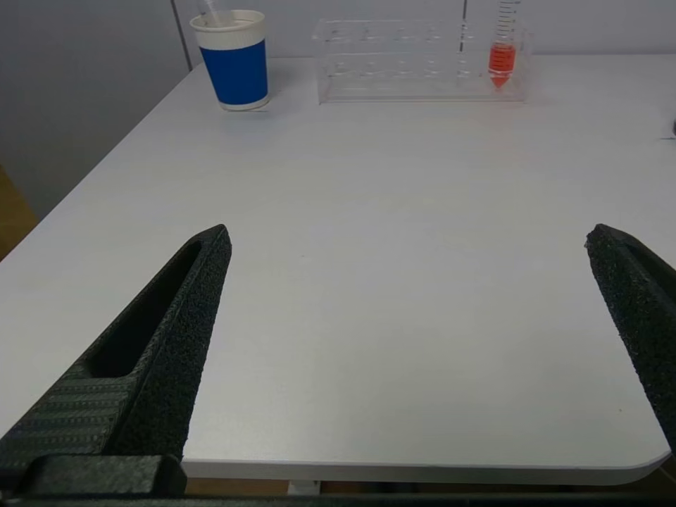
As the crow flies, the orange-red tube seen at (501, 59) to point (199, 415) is 18.1 inches.
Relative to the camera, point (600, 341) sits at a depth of 9.8 inches.
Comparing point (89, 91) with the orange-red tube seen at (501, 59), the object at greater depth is point (89, 91).
